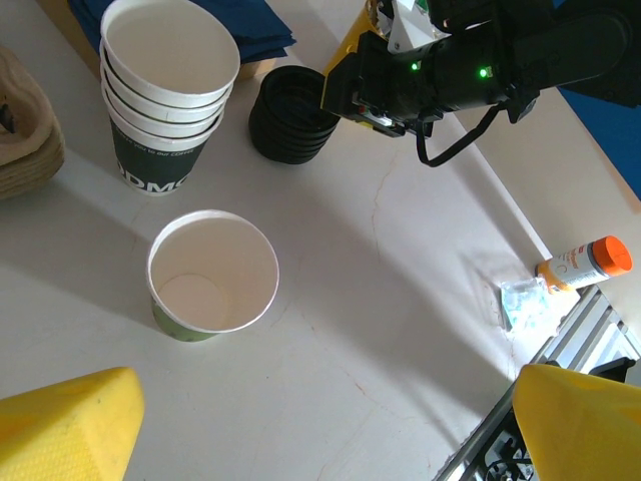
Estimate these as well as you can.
I'm wondering how far the spot at [415, 464] is from the spot at [347, 274]. [cm]
20.4 centimetres
Say the depth of the spot at [309, 366]. [cm]
38.3 centimetres
I'm wondering how far the spot at [527, 106] is from the spot at [362, 90]. [cm]
12.8 centimetres
the depth at the spot at [445, 101], in cm?
30.0 centimetres
